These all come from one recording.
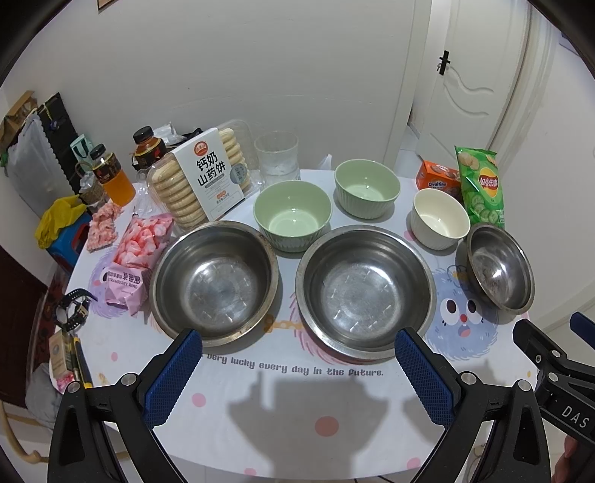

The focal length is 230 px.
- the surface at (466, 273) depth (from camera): 0.329m
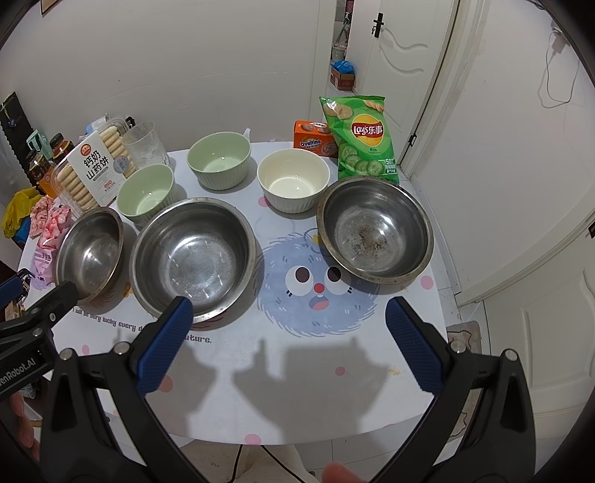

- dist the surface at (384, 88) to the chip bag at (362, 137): 1.441m
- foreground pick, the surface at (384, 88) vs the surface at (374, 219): The surface at (374, 219)
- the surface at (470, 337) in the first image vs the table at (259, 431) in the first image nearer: The table at (259, 431) in the first image
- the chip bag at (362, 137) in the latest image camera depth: 0.349m
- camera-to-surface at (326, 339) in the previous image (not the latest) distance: 0.234m
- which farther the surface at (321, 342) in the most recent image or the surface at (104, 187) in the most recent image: The surface at (104, 187) in the most recent image
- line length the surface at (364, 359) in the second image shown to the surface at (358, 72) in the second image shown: 2.401m
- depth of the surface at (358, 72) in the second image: 1.767m
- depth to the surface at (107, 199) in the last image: 0.367m
